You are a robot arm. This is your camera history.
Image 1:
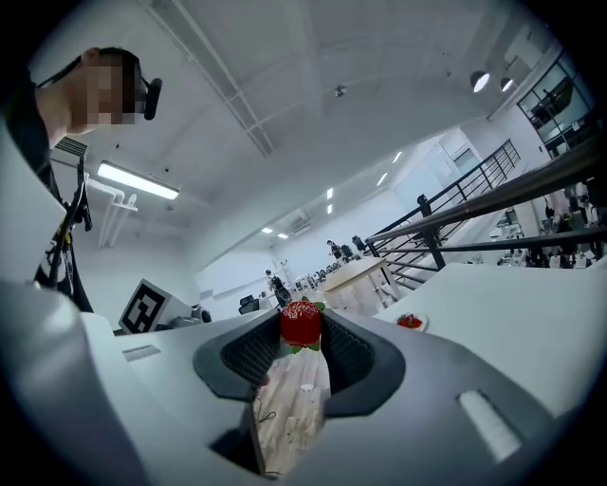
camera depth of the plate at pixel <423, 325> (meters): 0.35
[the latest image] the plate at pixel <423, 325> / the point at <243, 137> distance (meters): 3.04
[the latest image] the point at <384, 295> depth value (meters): 2.18
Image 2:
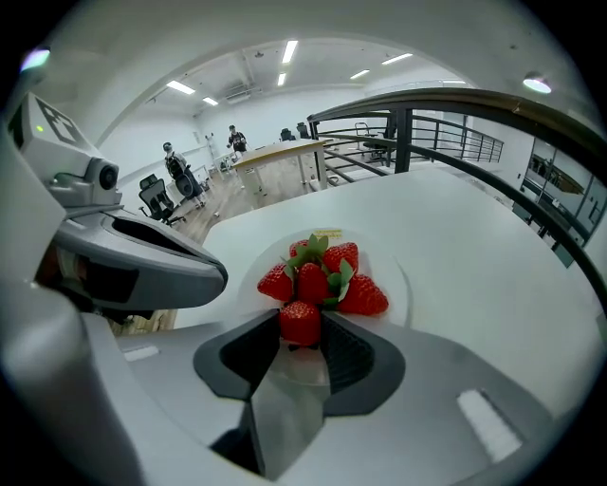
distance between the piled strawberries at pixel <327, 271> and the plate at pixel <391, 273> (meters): 0.06
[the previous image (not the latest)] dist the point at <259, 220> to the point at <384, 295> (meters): 2.67
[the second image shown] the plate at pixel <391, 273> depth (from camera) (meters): 0.11
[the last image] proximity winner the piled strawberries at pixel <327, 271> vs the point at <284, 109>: piled strawberries at pixel <327, 271>
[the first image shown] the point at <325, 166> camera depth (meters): 2.52
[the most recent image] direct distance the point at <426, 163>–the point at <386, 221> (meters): 3.52
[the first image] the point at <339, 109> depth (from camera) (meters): 2.37
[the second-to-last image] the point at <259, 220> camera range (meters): 2.68
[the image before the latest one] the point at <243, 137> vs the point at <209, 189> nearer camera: point at <243, 137>
